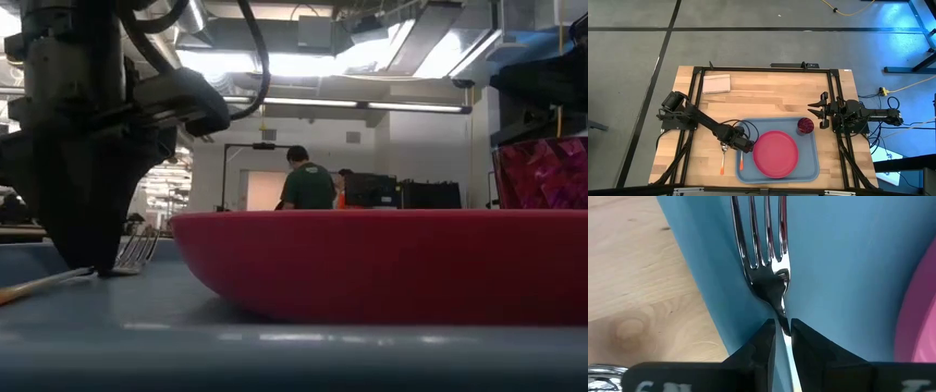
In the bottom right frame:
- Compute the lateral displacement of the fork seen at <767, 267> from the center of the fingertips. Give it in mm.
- Left: 8 millimeters
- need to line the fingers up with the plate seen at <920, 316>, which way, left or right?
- Right
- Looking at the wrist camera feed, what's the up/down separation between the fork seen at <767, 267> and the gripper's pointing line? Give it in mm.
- Up: 37 millimeters
